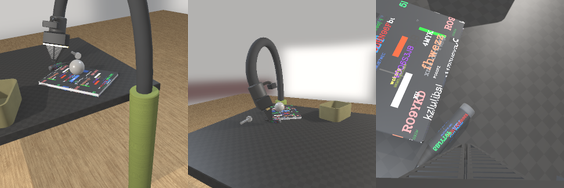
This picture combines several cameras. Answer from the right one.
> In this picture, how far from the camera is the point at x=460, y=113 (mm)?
That's 147 millimetres.
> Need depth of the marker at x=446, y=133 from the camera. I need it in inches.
Close to 5.5 inches.
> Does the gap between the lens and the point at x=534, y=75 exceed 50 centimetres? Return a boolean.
false
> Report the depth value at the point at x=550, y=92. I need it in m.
It's roughly 0.193 metres from the lens.
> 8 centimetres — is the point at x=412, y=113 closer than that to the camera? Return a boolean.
false
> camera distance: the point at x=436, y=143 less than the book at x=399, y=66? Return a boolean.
true
